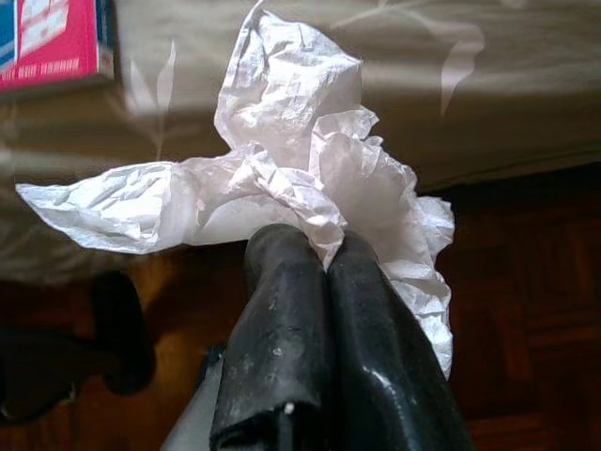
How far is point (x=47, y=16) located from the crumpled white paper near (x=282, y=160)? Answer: The straight-line distance between point (x=47, y=16) and the crumpled white paper near (x=282, y=160) is 19.8 centimetres.
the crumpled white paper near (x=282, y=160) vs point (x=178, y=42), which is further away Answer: Of the crumpled white paper near (x=282, y=160) and point (x=178, y=42), the camera is farther from point (x=178, y=42).
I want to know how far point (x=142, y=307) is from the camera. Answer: Point (x=142, y=307) appears at a camera distance of 65.0 centimetres.
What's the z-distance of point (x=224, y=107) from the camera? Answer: Point (x=224, y=107) is at a depth of 11.9 centimetres.
